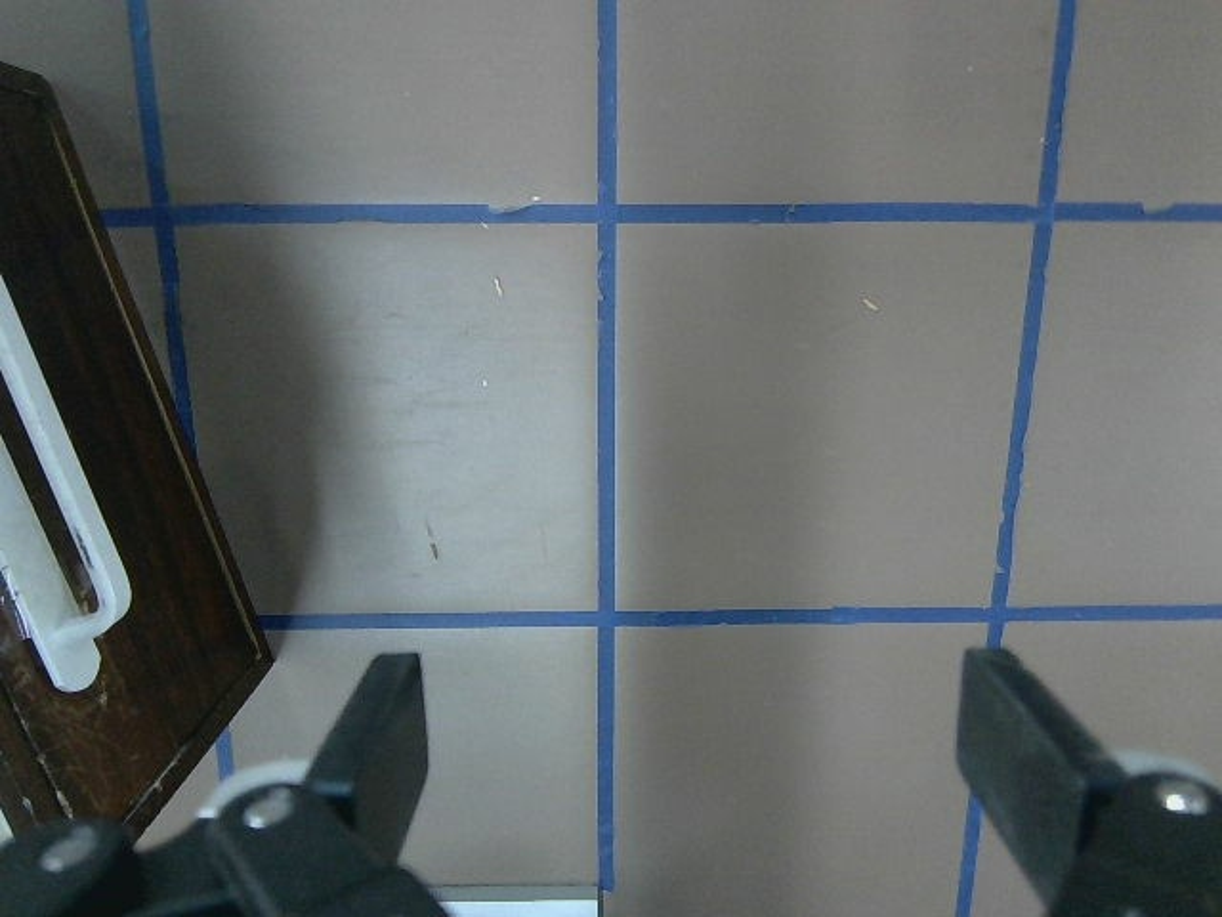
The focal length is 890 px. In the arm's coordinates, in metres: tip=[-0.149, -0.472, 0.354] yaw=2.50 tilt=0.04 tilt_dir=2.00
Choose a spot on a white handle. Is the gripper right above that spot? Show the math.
White handle: at (62, 629)
Spot straight below the gripper: (637, 383)
Gap right in the picture ~ -0.236 m
Gap up in the picture ~ -0.070 m
Picture right, in the arm's axes = (cos(yaw), sin(yaw)) = (cos(2.50), sin(2.50)) = (-0.801, 0.598)
Picture up, in the arm's axes = (-sin(yaw), cos(yaw)) = (-0.598, -0.801)
Move = gap right * picture right + gap up * picture up = -0.236 * (-0.801, 0.598) + (-0.070) * (-0.598, -0.801) = (0.231, -0.085) m
Goal = tip + move = (-0.149, -0.472) + (0.231, -0.085) = (0.082, -0.557) m
Length of the move = sqrt(0.231**2 + (-0.085)**2) = 0.246 m
Lined up (within 0.02 m)? 0.246 >= 0.02, so no
